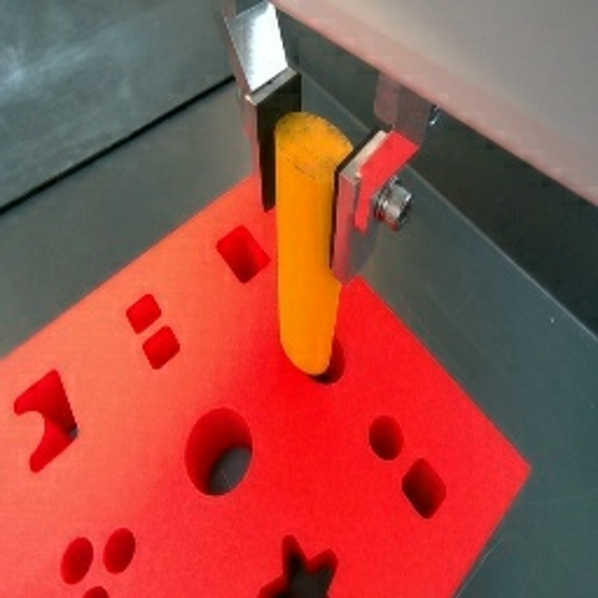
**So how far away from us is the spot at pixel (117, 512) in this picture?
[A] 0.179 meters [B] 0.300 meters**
[A]

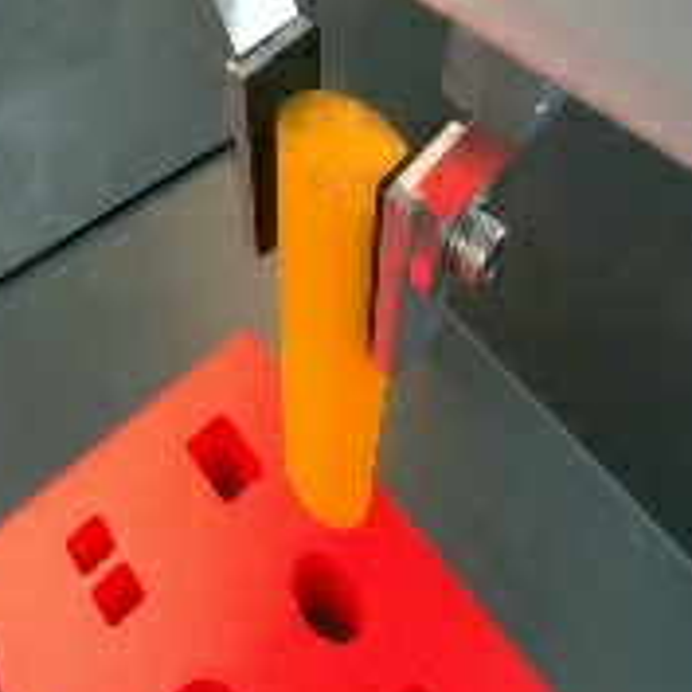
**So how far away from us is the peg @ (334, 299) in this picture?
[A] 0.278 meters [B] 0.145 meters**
[B]

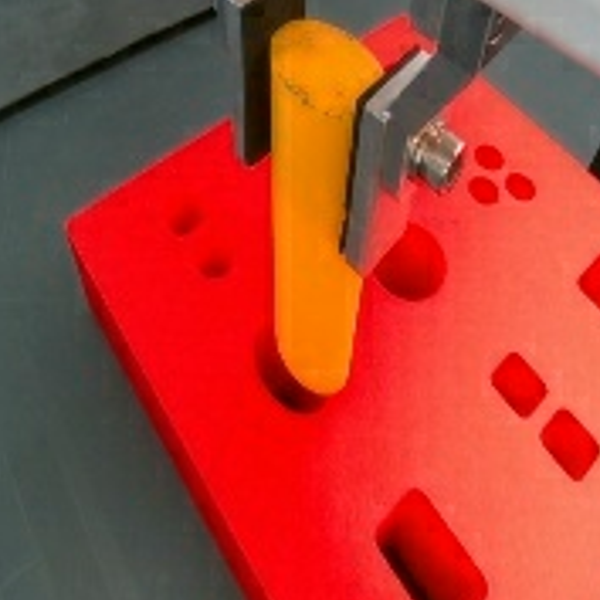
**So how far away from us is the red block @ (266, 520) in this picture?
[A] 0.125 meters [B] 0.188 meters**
[B]

